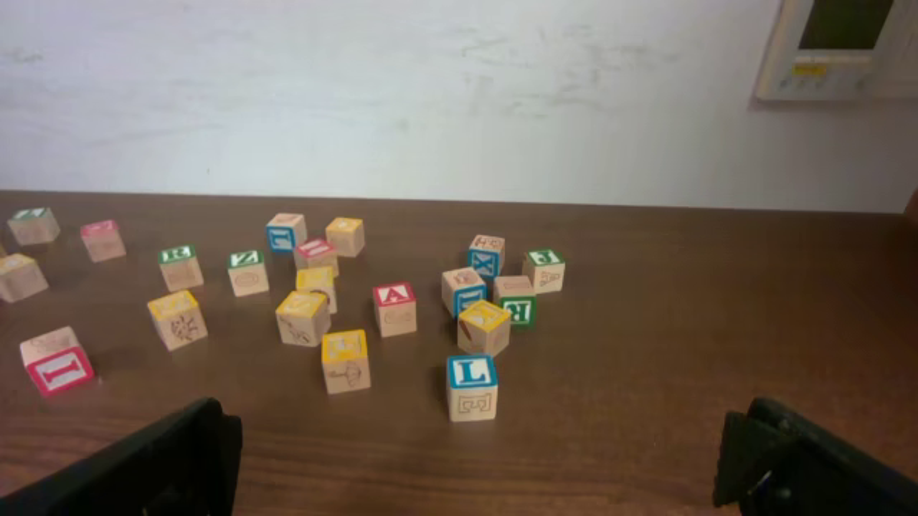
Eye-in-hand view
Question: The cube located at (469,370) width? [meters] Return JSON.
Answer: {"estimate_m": 0.031}

